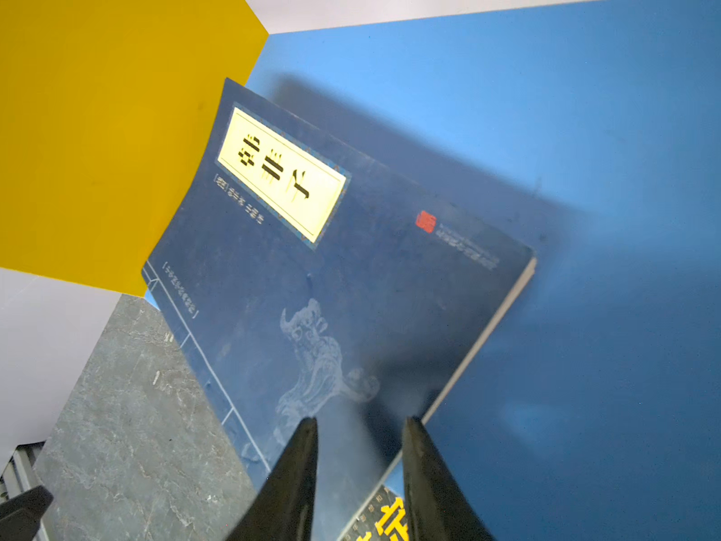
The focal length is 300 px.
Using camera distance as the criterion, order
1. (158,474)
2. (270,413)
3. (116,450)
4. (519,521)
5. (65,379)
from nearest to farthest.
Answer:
(519,521) → (270,413) → (158,474) → (116,450) → (65,379)

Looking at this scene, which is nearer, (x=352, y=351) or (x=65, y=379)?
(x=352, y=351)

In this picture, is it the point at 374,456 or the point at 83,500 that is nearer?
the point at 374,456

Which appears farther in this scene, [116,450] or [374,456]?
[116,450]

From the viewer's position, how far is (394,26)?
0.168m

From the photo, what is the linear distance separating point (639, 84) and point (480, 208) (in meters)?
0.068

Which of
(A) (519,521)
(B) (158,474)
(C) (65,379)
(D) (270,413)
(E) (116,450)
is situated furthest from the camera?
(C) (65,379)

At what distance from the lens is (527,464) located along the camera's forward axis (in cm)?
9.7

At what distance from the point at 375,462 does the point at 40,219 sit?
0.188 meters

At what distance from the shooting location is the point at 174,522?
0.325m

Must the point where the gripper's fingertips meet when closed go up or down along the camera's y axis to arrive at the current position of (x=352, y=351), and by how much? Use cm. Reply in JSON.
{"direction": "up", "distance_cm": 1.9}

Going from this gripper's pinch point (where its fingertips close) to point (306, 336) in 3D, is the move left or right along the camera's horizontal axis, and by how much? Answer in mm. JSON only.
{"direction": "left", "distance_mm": 21}

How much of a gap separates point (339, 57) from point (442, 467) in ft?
0.658

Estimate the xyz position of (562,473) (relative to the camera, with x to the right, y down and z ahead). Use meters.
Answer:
(0.061, 0.057, 0.093)

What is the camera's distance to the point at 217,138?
177mm

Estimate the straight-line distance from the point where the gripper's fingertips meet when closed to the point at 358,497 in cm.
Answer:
2.4

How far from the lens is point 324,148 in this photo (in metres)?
0.134

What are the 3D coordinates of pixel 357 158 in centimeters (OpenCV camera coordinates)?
(-0.1, -4.4, 12.5)

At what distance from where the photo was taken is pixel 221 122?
176 mm

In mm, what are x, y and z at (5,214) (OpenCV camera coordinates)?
(-163, -24, 138)

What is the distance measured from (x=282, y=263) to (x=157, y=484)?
366 millimetres

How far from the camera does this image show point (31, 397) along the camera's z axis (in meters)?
0.471

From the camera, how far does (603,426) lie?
0.092 meters

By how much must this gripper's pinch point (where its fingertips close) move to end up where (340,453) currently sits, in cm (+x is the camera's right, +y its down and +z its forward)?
(-0.5, 1.2, 1.1)

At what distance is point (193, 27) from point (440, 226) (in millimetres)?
189

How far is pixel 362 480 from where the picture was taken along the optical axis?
103 mm

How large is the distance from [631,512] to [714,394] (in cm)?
3.8
